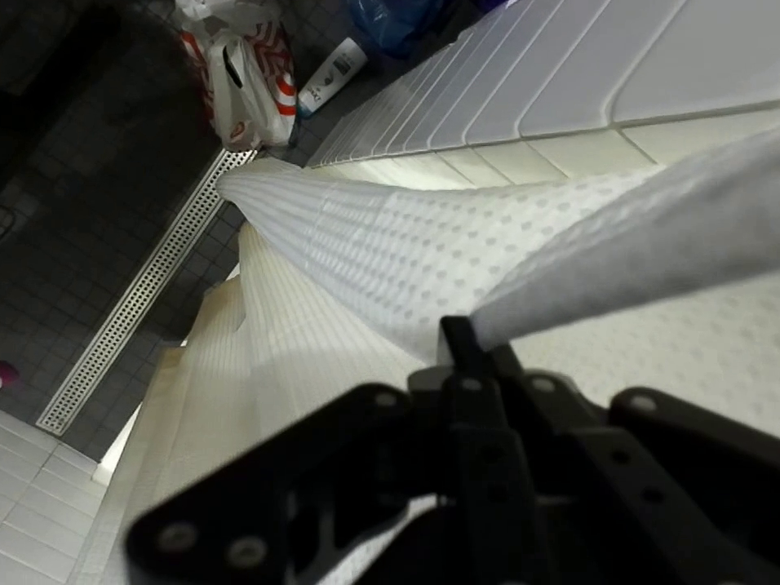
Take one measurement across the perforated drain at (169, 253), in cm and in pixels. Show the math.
Real size ~ 83.9 cm
Endpoints: (49, 430), (238, 153)
Size in pixels = sqrt((238 - 49)**2 + (430 - 153)**2) = 335 px
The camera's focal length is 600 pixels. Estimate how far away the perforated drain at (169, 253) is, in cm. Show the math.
Distance from the camera = focal length * real size / size in pixels = 600 * 83.9 / 335 = 150.3 cm
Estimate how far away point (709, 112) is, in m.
0.17
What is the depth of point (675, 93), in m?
0.19
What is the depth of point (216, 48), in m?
1.05
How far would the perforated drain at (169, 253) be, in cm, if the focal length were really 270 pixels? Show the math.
Distance from the camera = focal length * real size / size in pixels = 270 * 83.9 / 335 = 67.6 cm
